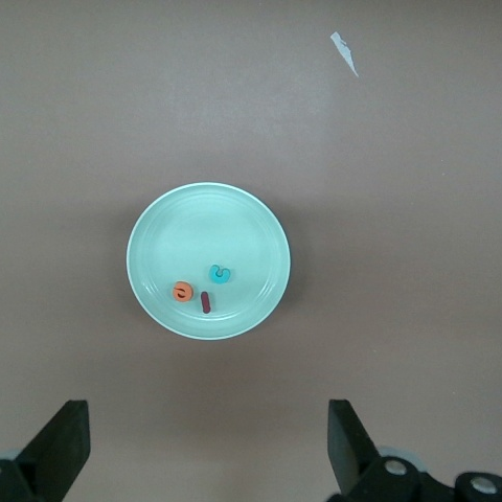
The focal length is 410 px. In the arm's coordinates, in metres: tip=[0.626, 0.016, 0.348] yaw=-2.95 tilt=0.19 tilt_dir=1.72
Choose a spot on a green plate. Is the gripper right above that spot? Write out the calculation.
Green plate: pixel (203, 225)
Where the gripper would land: (228, 229)
Offset right in the image ≈ -0.030 m
Offset up in the image ≈ 0.006 m
Image right, in the arm's axes = (cos(yaw), sin(yaw)) = (cos(-2.95), sin(-2.95)) = (-0.982, -0.190)
Image up, in the arm's axes = (-sin(yaw), cos(yaw)) = (0.190, -0.982)
Move = offset right × image right + offset up × image up = -0.030 × (-0.982, -0.190) + 0.006 × (0.190, -0.982) = (0.031, 0.000) m
Target = tip + move = (0.626, 0.016) + (0.031, 0.000) = (0.657, 0.016) m
Distance to move = √(0.031² + 0.000²) = 0.031 m
Lined up (within 0.02 m)? 0.031 ≥ 0.02, so no
